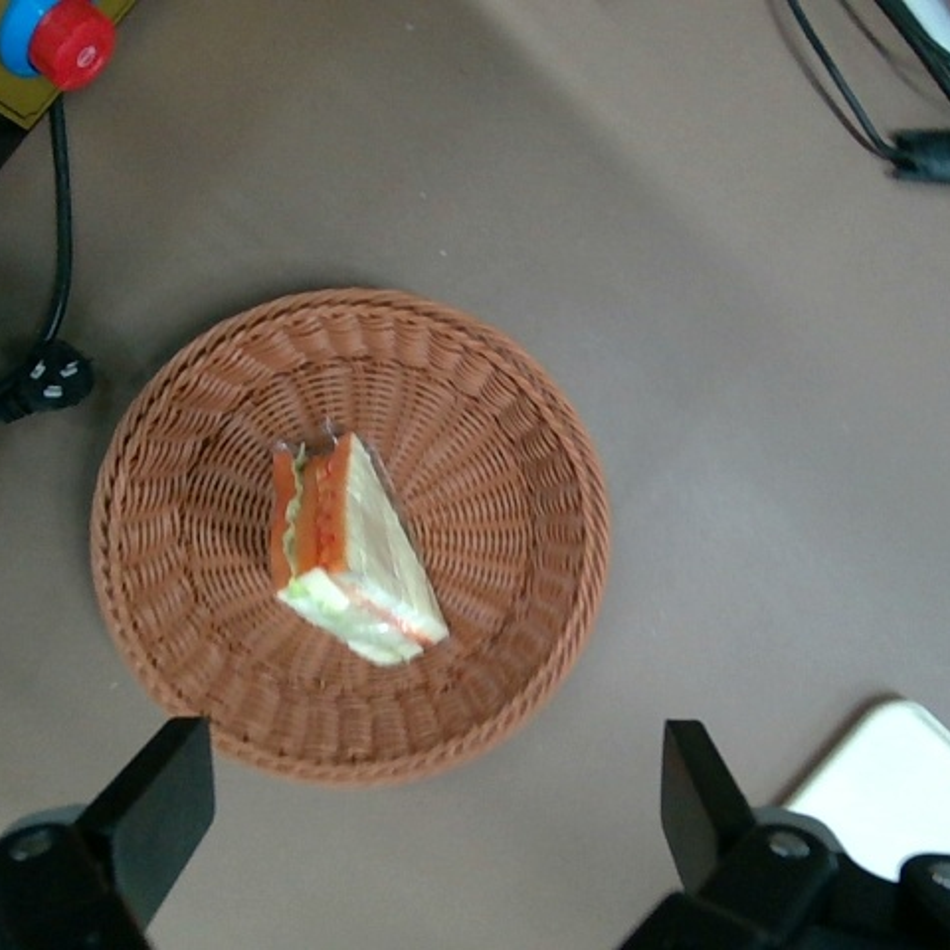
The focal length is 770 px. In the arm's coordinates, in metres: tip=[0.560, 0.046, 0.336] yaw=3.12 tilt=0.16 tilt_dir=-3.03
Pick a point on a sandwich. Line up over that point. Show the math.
Sandwich: pixel (351, 553)
Spot straight below the gripper: (398, 497)
Error right in the image ≈ -0.026 m
Error up in the image ≈ -0.010 m
Image right, in the arm's axes = (cos(yaw), sin(yaw)) = (cos(3.12), sin(3.12)) = (-1.000, 0.022)
Image up, in the arm's axes = (-sin(yaw), cos(yaw)) = (-0.022, -1.000)
Move = error right × image right + error up × image up = -0.026 × (-1.000, 0.022) + (-0.010) × (-0.022, -1.000) = (0.026, 0.009) m
Goal = tip + move = (0.560, 0.046) + (0.026, 0.009) = (0.586, 0.055) m
Distance to move = √(0.026² + 0.009²) = 0.028 m
Lined up already (within 0.02 m)? 0.028 ≥ 0.02, so no
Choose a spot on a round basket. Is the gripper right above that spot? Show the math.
Round basket: pixel (515, 656)
Spot straight below the gripper: (398, 497)
Error right in the image ≈ 0.071 m
Error up in the image ≈ -0.103 m
Image right, in the arm's axes = (cos(yaw), sin(yaw)) = (cos(3.12), sin(3.12)) = (-1.000, 0.022)
Image up, in the arm's axes = (-sin(yaw), cos(yaw)) = (-0.022, -1.000)
Move = error right × image right + error up × image up = 0.071 × (-1.000, 0.022) + (-0.103) × (-0.022, -1.000) = (-0.069, 0.105) m
Goal = tip + move = (0.560, 0.046) + (-0.069, 0.105) = (0.491, 0.151) m
Distance to move = √((-0.069)² + 0.105²) = 0.126 m
Lined up (within 0.02 m)? 0.126 ≥ 0.02, so no
